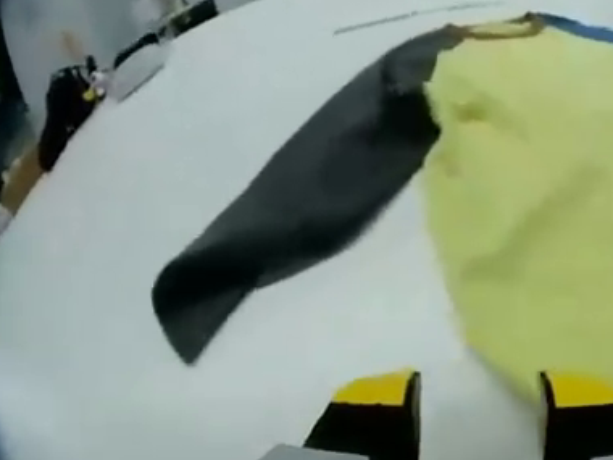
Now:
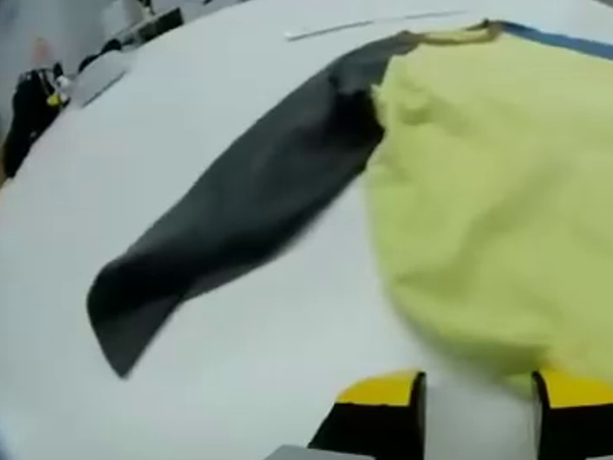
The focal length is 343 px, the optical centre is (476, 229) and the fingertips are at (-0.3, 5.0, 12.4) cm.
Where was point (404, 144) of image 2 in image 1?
[456, 142]
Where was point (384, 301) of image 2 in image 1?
[439, 295]
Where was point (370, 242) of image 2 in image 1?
[428, 239]
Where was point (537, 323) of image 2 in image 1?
[572, 318]
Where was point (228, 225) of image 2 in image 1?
[291, 219]
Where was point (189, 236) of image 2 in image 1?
[253, 229]
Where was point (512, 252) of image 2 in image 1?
[553, 250]
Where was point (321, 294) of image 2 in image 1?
[384, 287]
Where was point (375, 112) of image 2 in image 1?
[428, 109]
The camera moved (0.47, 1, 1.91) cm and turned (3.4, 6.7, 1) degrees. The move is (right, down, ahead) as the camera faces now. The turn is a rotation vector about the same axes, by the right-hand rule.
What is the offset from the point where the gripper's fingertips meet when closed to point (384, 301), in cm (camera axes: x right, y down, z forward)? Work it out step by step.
Match in image 1: (439, 295)
Lens distortion: too large to triangulate
Estimated depth: about 15.3 cm
Right of the camera: about -4.3 cm
Down from the camera: about 3.3 cm
Offset = (right, down, depth) - fingertips = (-4.3, 3.3, 15.3) - (-0.3, 5.0, 12.4) = (-4.0, -1.7, 2.9) cm
Between the fingers? no
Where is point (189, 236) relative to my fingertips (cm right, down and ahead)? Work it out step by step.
Match in image 1: (253, 229)
Lens distortion: noticeable, but triangulation still works here
Corrected for the turn = (253, 229) rotated by (-3.4, -6.7, -1) degrees = (191, 255)
Shift in y = 255 - 236 = 19 px
Pixels from centre = 255 - 229 = 26 px
Depth = (focal length * move down - pixels from centre * move ahead) / shift = (343 * 1 - 26 * 1.91) / 19 = (343 - 49.66) / 19 = 293.34 / 19 = 15.4 cm
Right of the camera: about -17.5 cm
Down from the camera: about 0.4 cm
Offset = (right, down, depth) - fingertips = (-17.5, 0.4, 15.4) - (-0.3, 5.0, 12.4) = (-17.2, -4.6, 3.0) cm
Between the fingers? no
